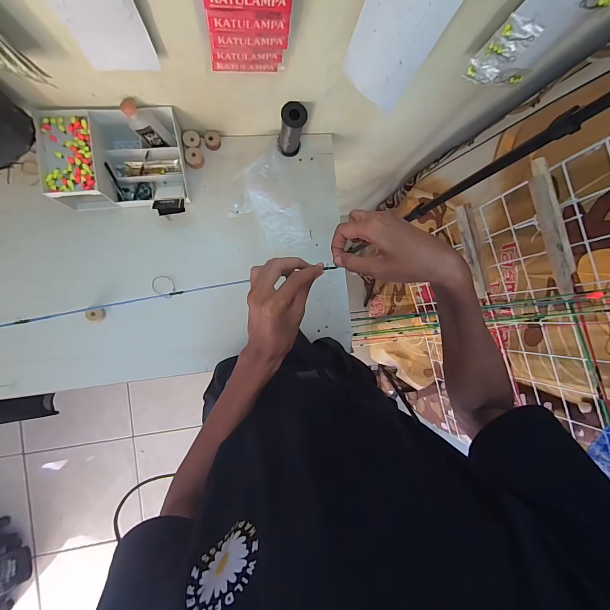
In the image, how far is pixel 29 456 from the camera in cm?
125.8

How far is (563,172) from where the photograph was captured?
457 mm

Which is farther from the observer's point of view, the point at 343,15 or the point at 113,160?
the point at 113,160

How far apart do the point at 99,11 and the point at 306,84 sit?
0.30 metres

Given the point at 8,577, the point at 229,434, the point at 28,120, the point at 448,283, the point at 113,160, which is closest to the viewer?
the point at 448,283

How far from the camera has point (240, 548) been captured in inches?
10.18

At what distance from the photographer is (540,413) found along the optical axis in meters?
0.34

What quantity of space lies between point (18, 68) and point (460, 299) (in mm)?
594

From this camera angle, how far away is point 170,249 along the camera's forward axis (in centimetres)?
68.1

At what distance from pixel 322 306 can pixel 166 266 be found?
34.4 cm

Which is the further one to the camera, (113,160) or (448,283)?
(113,160)

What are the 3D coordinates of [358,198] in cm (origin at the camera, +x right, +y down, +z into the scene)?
(20.0, -40.1, 122.2)

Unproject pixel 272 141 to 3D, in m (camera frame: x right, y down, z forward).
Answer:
(-0.069, -0.352, 0.699)

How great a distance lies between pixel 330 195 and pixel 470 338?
46.7 centimetres

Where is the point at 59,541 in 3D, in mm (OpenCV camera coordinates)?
(-976, 938, 1286)

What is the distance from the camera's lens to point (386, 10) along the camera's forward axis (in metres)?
0.38

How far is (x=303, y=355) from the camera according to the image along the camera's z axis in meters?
0.52

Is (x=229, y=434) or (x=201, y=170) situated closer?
(x=229, y=434)

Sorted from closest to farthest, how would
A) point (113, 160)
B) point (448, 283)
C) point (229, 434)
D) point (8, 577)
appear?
point (448, 283), point (229, 434), point (113, 160), point (8, 577)

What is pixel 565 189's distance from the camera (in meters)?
0.46

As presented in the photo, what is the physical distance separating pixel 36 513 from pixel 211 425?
1366 millimetres

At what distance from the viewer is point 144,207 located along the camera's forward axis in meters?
0.66

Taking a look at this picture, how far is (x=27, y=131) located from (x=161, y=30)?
28.4 cm
